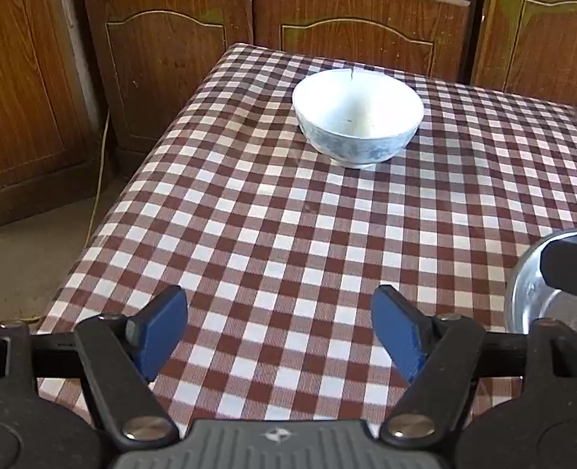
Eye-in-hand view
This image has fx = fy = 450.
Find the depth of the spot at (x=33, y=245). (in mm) 938
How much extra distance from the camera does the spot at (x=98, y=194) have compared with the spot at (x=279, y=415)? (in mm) 746
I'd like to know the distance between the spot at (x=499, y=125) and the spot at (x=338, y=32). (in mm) 327
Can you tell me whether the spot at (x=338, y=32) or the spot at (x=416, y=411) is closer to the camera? spot at (x=416, y=411)
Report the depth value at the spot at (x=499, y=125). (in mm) 494
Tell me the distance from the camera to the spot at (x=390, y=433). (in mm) 62
